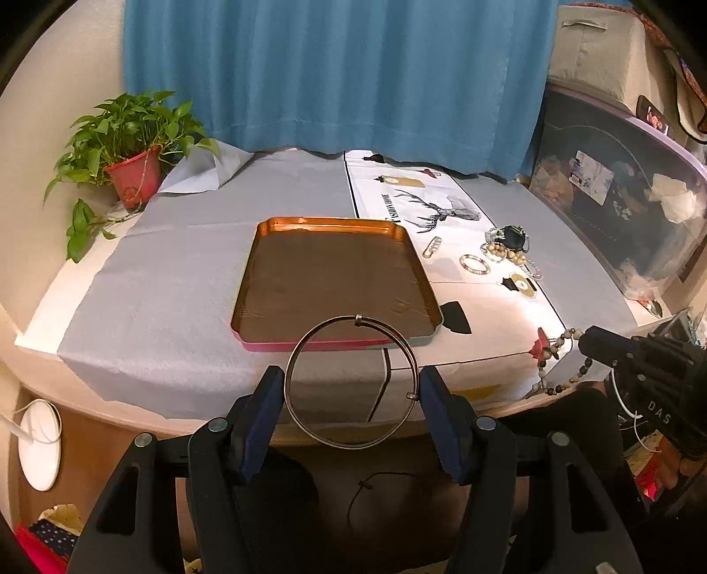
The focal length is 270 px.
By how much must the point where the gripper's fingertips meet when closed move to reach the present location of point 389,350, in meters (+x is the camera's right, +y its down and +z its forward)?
(0.043, 0.024, 0.175)

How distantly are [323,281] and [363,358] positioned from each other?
0.128 meters

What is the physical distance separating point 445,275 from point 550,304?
0.213m

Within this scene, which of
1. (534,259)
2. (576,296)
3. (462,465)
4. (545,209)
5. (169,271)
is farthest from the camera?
(545,209)

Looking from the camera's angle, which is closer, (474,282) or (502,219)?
(474,282)

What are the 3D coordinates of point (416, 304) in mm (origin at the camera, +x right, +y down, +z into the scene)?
(86, 7, 356)

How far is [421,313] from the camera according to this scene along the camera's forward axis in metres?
0.346

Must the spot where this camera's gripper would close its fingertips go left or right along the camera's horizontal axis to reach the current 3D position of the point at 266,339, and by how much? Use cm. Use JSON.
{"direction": "left", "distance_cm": 9.8}

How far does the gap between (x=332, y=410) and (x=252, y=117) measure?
0.718 m

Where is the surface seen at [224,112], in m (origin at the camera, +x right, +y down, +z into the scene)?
(-0.346, -0.509, 0.552)

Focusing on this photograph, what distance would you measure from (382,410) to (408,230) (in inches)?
12.44

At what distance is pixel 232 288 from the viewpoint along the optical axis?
1.144 ft

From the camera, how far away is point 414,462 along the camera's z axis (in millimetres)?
658

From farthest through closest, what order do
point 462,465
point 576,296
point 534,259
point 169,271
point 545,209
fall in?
point 545,209 → point 534,259 → point 576,296 → point 169,271 → point 462,465

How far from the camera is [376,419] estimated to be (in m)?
0.382

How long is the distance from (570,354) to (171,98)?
3.061ft

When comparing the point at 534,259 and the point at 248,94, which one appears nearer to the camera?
the point at 534,259

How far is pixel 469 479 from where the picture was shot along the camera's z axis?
0.061 metres

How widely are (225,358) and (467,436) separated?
0.891 feet

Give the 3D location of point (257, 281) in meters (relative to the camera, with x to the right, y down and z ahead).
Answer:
(-0.130, -0.024, 0.360)

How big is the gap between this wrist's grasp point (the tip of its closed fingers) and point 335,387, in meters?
0.172

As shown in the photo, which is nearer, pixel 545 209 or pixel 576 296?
pixel 576 296

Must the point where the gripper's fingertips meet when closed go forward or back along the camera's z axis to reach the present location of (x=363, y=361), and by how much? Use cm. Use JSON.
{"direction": "forward", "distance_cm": 16.3}

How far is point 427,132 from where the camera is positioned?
643 millimetres

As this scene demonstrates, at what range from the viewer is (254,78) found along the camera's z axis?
48.9 centimetres

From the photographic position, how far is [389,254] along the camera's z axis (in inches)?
16.80

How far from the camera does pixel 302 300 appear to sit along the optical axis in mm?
344
